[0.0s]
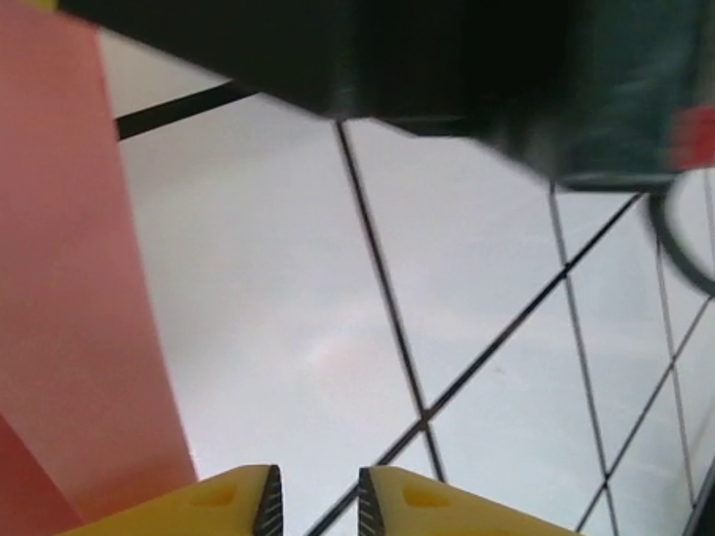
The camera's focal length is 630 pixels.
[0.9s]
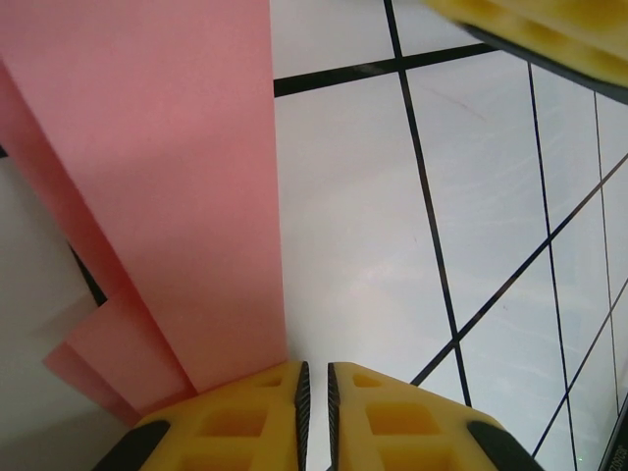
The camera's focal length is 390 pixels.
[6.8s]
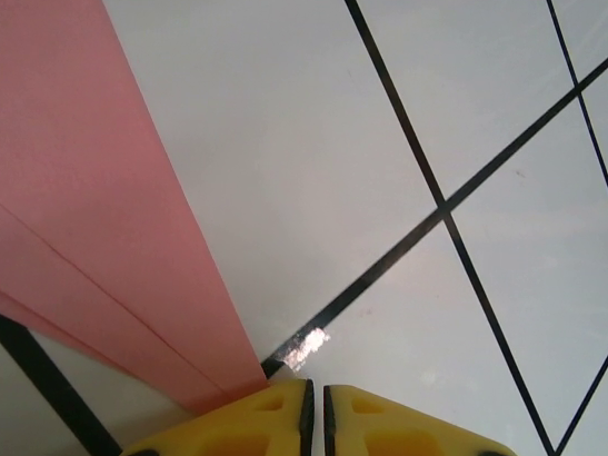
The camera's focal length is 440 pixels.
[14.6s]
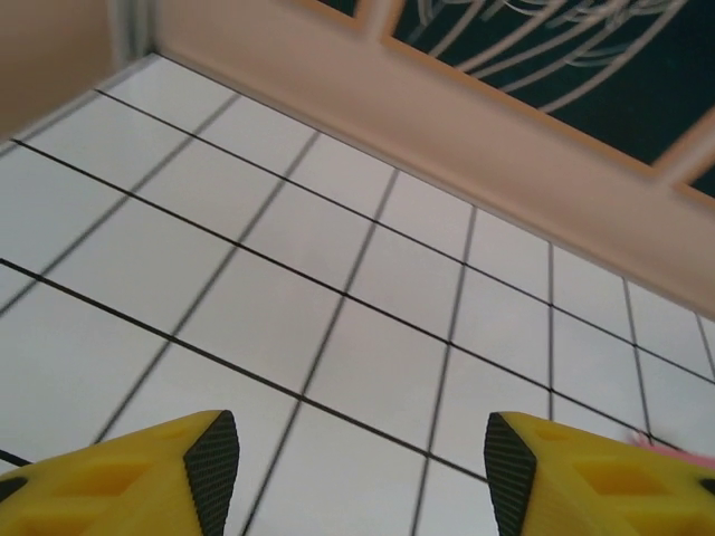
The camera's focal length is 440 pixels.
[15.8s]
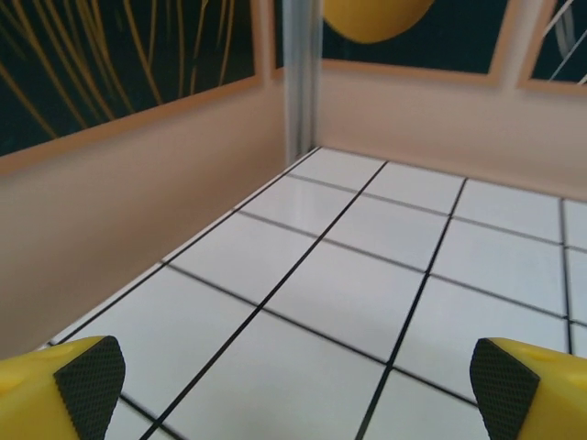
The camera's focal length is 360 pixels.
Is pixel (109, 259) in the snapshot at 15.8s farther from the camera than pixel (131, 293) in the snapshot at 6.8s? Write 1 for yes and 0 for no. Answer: 1
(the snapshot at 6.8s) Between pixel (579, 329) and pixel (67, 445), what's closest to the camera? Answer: pixel (67, 445)
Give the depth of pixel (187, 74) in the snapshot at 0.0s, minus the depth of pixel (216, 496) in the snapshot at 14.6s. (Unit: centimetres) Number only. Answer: 3.7
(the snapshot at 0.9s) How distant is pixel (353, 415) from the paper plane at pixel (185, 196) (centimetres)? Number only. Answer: 4.6
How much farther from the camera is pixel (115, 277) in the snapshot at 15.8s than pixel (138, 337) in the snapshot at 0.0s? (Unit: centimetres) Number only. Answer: 20.4
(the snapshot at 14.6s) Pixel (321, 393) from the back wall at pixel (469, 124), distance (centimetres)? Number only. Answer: 33.9
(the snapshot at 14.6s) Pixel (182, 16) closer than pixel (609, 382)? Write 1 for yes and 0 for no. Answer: 0
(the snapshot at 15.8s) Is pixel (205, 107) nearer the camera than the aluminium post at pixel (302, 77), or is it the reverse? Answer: pixel (205, 107)
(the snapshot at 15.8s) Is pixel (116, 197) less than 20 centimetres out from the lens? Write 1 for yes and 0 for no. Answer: 0
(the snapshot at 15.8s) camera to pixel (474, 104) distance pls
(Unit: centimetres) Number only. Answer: 43.5
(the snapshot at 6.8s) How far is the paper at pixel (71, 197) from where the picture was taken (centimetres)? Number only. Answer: 7.5
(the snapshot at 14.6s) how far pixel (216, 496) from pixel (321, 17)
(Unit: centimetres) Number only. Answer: 48.5
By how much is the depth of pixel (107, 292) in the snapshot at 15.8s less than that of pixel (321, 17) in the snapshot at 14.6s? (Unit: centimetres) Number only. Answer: 14.4
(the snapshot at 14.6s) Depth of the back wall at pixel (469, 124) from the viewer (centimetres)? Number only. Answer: 48.9
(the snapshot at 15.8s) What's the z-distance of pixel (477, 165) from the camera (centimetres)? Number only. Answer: 46.9
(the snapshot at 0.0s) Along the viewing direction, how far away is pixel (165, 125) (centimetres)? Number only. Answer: 11.6
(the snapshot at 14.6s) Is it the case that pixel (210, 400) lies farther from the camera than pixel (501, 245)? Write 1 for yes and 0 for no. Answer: 0
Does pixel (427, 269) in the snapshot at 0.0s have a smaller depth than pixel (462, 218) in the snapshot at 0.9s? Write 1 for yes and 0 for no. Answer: 0
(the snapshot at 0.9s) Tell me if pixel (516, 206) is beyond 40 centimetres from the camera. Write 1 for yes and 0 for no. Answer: 0
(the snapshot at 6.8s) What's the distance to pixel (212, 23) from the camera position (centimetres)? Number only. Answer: 9.2
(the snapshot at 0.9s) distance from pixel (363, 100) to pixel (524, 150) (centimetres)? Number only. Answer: 11.0
